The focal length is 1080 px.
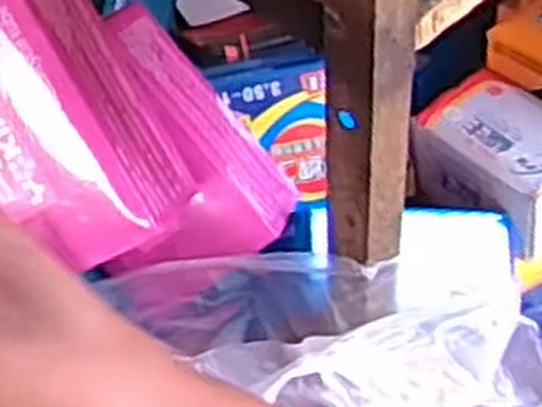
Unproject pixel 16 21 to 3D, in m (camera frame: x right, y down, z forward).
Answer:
(-0.126, -0.090, 0.524)

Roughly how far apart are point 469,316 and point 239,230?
0.148 m

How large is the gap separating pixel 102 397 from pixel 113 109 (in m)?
0.253

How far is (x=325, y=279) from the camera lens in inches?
22.97

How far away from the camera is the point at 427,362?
530 mm

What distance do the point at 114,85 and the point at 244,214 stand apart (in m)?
0.110

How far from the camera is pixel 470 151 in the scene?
0.672 meters

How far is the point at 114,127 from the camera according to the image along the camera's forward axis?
55.1cm

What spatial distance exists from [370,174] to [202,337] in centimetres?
14.9

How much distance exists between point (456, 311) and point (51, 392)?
0.272 meters

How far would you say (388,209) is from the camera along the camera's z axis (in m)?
0.539

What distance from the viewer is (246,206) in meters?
0.621

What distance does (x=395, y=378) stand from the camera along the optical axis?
0.518 m

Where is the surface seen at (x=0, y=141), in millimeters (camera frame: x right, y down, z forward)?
(-139, -32, 548)

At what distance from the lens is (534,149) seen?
66.3 centimetres

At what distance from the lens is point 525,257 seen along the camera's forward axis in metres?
0.677

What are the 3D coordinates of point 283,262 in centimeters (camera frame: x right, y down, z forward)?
(0.6, 3.1, 59.4)
